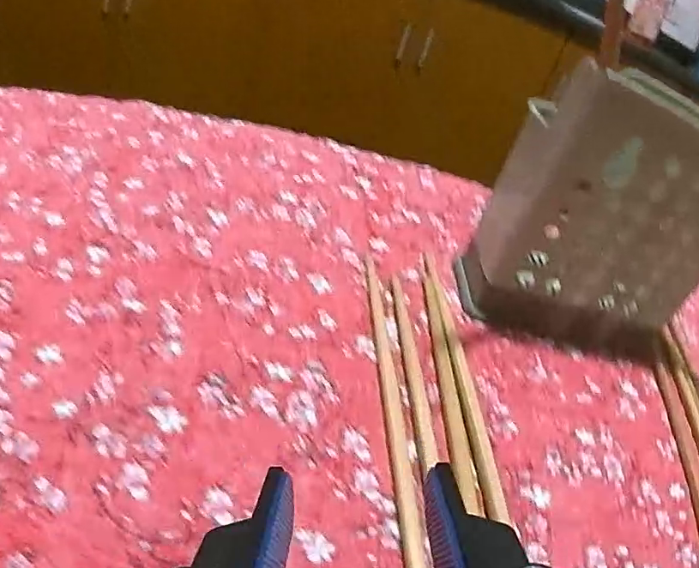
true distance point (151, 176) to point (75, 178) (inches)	1.8
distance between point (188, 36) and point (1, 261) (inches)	46.9
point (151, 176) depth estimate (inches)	11.5
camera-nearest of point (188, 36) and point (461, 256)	point (461, 256)
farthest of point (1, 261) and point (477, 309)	point (477, 309)
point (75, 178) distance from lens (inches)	10.8
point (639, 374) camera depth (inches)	11.0
